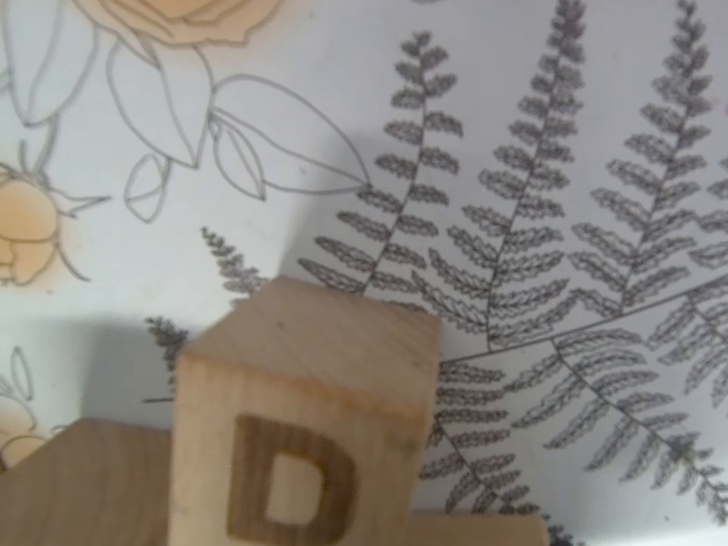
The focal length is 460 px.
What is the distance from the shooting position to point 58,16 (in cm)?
8.0

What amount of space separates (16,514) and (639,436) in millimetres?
103

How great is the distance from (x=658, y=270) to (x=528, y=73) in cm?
3.8

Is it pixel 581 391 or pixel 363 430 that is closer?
pixel 363 430

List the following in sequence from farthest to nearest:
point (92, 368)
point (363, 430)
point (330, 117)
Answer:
point (92, 368), point (330, 117), point (363, 430)

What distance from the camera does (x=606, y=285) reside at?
0.238ft

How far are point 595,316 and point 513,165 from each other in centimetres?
2.9

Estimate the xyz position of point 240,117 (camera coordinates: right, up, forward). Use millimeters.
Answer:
(-18, 22, 78)

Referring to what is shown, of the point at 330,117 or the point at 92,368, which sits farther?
the point at 92,368

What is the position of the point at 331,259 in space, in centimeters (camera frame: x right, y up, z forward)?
(-0.5, 0.2, 8.2)

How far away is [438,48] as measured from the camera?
6.9cm

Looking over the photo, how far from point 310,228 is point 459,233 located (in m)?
0.025

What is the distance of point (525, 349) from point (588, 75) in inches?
1.70

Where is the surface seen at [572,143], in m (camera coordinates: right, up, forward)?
(0.033, 0.019, 0.068)

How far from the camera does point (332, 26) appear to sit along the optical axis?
0.072m

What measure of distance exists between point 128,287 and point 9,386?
0.032 metres

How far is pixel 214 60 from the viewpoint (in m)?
0.077

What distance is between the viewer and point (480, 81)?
6.9cm

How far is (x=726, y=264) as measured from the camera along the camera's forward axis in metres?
0.067

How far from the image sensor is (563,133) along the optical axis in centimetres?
6.8

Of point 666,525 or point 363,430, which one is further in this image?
point 666,525

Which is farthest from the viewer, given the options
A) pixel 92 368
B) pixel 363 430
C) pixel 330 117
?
pixel 92 368

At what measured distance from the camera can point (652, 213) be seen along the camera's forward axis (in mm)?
68
